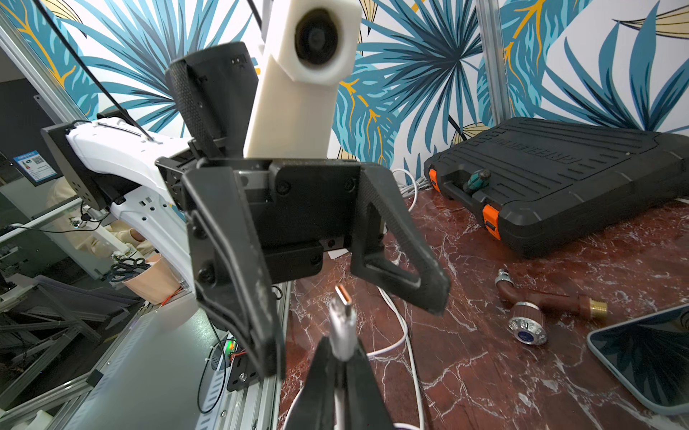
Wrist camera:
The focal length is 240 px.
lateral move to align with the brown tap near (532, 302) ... 24.5cm to the right
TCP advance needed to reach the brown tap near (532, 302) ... 16.7cm
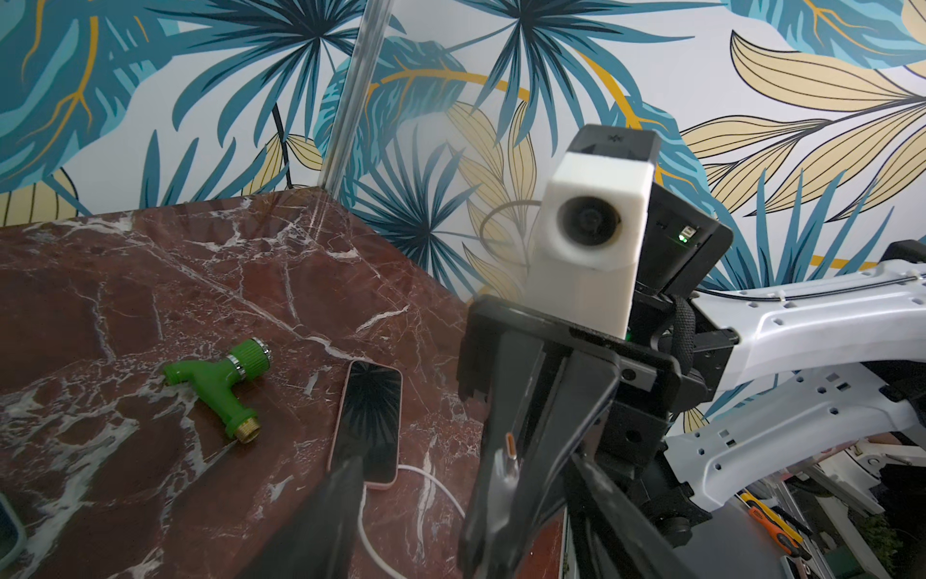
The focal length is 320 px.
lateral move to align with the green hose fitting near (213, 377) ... 24.7cm to the left
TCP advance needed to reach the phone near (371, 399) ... 24.4cm
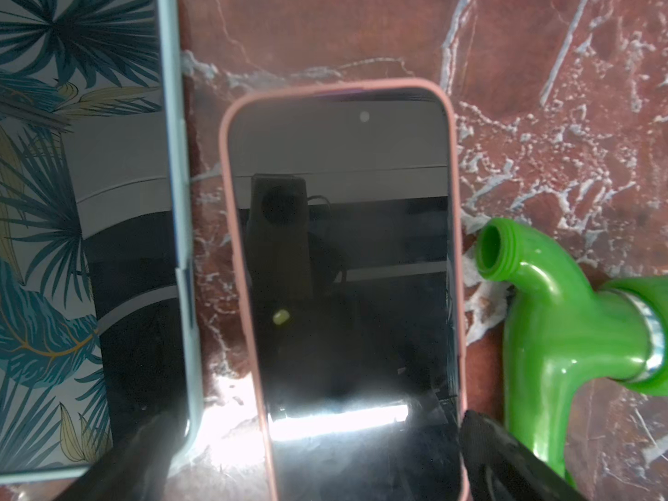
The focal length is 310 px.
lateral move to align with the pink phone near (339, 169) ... 0.8cm to the right
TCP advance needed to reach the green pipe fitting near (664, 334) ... 1.2cm
